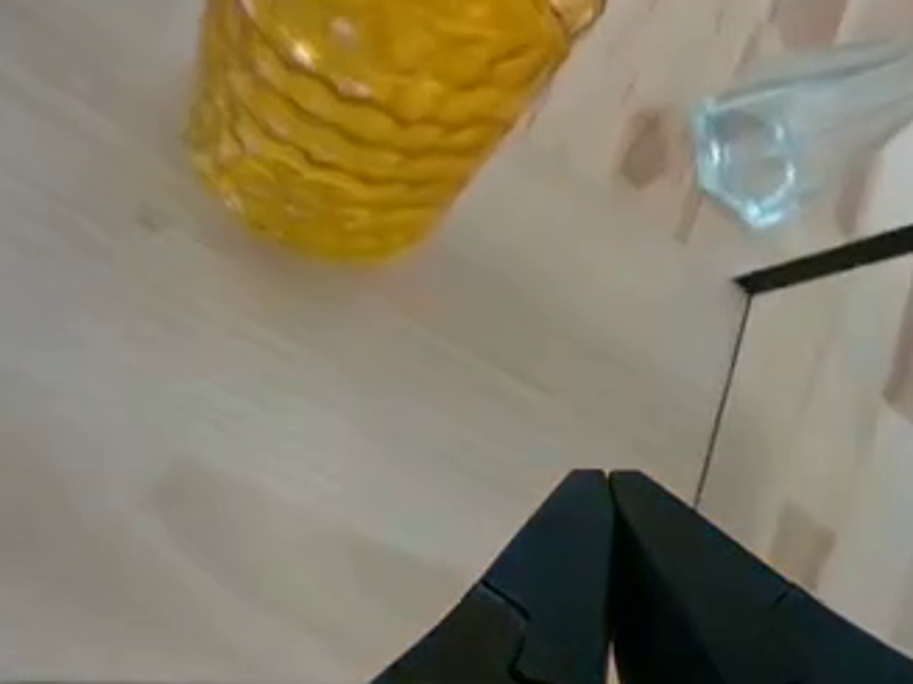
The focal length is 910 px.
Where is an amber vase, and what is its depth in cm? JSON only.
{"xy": [378, 71], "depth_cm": 15.3}
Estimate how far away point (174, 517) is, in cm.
19.9
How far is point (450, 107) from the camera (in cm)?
16.2
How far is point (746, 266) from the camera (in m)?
0.371
